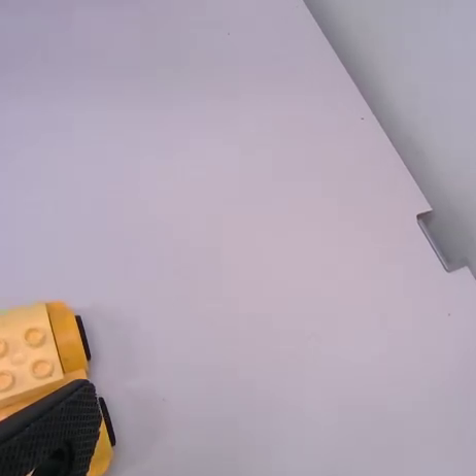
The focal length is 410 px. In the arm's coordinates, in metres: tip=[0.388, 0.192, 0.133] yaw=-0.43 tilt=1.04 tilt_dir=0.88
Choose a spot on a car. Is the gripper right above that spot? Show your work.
Car: pixel (26, 355)
Spot straight below the gripper: (177, 452)
Offset right in the image ~ -0.082 m
Offset up in the image ~ 0.037 m
Image right, in the arm's axes = (cos(yaw), sin(yaw)) = (cos(-0.43), sin(-0.43)) = (0.909, -0.417)
Image up, in the arm's axes = (-sin(yaw), cos(yaw)) = (0.417, 0.909)
Move = offset right * image right + offset up * image up = -0.082 * (0.909, -0.417) + 0.037 * (0.417, 0.909) = (-0.059, 0.068) m
New position = tip + move = (0.388, 0.192) + (-0.059, 0.068) = (0.329, 0.260) m
Distance to move = sqrt((-0.059)**2 + 0.068**2) = 0.090 m
Lined up (within 0.02 m)? 0.090 >= 0.02, so no
